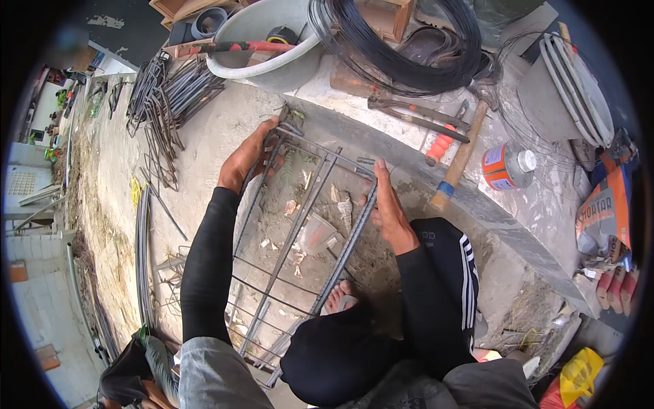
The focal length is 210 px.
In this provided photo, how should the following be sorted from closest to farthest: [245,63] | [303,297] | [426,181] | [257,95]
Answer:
[245,63], [257,95], [426,181], [303,297]

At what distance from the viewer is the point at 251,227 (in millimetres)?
613

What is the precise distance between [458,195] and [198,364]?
635 millimetres

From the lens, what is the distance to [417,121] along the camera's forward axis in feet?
1.15

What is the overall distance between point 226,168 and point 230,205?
0.07m

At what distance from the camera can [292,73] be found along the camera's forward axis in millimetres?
338

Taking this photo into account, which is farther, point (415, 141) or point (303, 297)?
point (303, 297)

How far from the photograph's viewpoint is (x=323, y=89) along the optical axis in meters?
0.41

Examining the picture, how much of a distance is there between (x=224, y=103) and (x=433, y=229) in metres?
0.60

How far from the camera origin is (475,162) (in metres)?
0.36

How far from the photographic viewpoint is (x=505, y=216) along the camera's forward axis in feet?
1.21

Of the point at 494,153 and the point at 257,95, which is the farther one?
the point at 257,95

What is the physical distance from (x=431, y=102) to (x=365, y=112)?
0.16 meters

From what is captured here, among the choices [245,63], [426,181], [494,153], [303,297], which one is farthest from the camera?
[303,297]

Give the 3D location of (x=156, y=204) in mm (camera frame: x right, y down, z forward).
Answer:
(-719, -51, 674)

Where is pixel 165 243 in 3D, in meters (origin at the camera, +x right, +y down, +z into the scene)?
(-0.696, 0.120, 0.710)

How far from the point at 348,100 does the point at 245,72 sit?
225mm

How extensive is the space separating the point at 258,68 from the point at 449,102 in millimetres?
405

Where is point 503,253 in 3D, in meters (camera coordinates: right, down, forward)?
(0.614, 0.127, 0.516)

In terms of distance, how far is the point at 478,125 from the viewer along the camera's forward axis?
33.6 centimetres

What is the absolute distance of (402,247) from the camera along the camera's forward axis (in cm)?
35.1

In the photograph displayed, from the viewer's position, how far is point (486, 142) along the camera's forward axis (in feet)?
1.16

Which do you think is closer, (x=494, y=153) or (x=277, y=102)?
(x=494, y=153)
